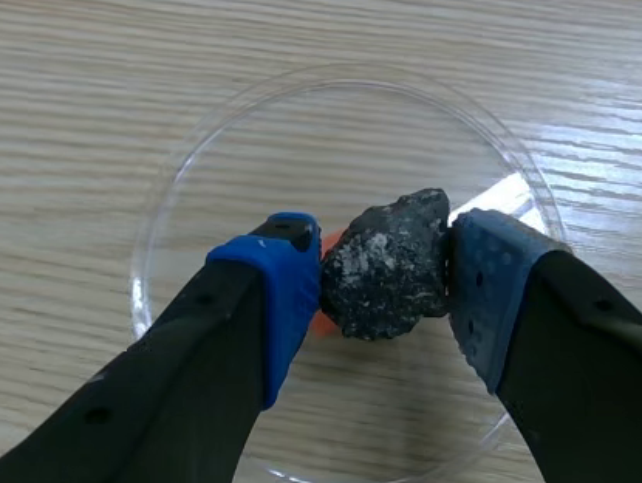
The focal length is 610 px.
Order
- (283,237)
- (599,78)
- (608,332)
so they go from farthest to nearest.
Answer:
(599,78) > (283,237) > (608,332)

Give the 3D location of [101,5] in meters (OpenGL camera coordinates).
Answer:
(-0.057, 0.061, -0.156)

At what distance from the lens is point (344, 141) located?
14.6 centimetres

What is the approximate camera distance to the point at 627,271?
0.450ft

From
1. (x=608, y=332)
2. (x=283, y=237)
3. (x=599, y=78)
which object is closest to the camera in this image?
(x=608, y=332)

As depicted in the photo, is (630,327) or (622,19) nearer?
(630,327)

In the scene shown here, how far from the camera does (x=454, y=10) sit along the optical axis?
15.4 centimetres

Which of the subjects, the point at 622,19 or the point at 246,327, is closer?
the point at 246,327

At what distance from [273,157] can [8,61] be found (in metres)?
0.073

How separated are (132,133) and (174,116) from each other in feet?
0.036

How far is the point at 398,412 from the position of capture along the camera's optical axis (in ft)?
0.431

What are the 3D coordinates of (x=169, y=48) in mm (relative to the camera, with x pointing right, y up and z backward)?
(-38, 49, -153)

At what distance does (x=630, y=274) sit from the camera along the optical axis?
0.137 m

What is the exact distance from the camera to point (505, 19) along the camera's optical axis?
0.153 metres

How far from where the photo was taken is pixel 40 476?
6.8 cm

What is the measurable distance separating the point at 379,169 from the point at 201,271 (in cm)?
5.3

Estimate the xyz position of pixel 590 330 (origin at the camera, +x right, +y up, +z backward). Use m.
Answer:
(0.041, -0.014, -0.092)

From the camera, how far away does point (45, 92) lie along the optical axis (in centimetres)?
15.1

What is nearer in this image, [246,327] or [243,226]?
[246,327]

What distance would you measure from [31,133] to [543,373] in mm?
128

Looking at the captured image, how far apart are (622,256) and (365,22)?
0.084 m

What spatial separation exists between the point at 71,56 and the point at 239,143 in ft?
0.162

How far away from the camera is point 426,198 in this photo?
0.464 ft
